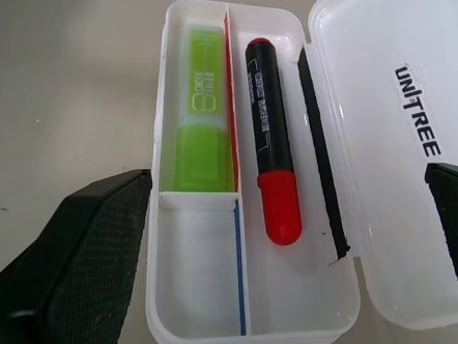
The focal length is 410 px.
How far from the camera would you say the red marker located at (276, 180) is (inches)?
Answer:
roughly 7.9 in
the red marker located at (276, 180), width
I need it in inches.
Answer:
roughly 0.7 in
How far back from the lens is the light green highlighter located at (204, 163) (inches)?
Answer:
roughly 7.9 in
